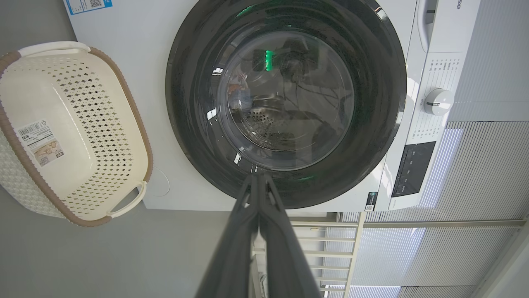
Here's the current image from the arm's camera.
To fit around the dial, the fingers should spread 49 mm.
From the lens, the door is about 374 mm away.
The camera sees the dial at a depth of 368 mm.
